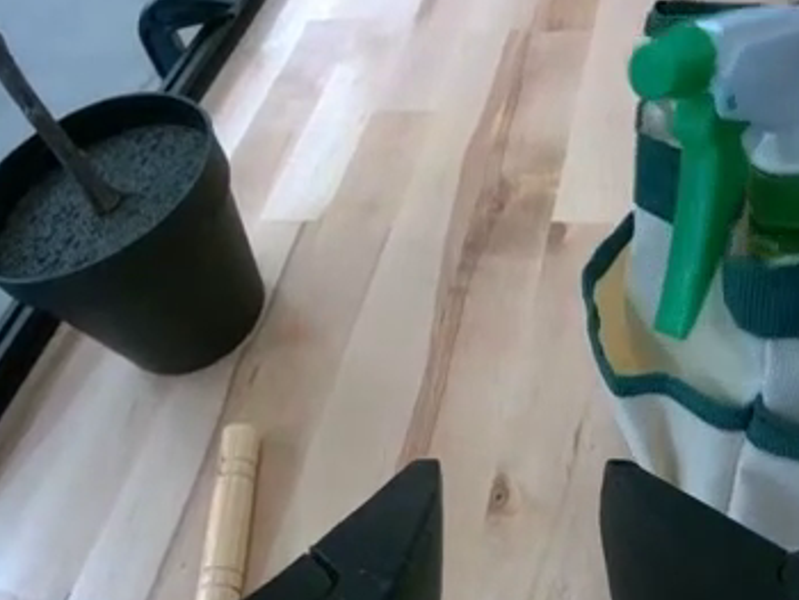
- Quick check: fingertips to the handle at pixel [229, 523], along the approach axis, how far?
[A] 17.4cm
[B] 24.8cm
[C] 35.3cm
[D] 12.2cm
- [A]
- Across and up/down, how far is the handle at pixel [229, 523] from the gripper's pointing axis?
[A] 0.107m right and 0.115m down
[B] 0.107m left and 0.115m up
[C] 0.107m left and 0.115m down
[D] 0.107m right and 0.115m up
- [C]
